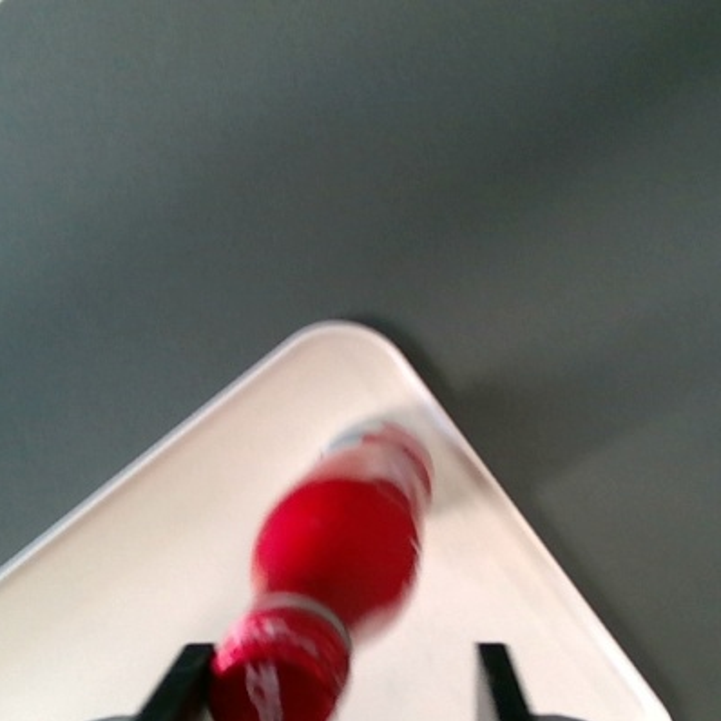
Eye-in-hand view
### left or right to line up w/ the tray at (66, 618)?
left

### Homework: in the wrist camera image, how far above or below the gripper axis is the coke bottle? (in millimeters) Roughly is fine.
up by 17

### Side offset from my fingertips to the coke bottle? (in millimeters) Roughly is fine.
left by 5

### how much further forward from the gripper tips to the tray
(in millimeters) Roughly is fine.
181

### Given the gripper's current pointing direction, how far ahead of the fingertips is the coke bottle? (in millimeters) Roughly is fine.
8

